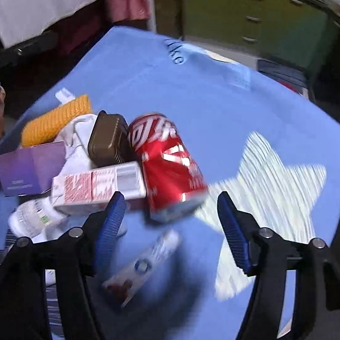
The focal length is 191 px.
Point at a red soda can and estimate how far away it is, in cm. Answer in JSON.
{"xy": [169, 162], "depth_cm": 17.1}
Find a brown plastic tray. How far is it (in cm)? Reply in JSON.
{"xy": [107, 140], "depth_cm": 19.1}
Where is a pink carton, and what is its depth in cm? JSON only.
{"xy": [98, 187], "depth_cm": 17.8}
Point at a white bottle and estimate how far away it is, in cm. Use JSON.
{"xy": [33, 218], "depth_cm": 16.9}
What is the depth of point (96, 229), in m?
0.080
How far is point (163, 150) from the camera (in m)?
0.177
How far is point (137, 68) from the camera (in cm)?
35.5
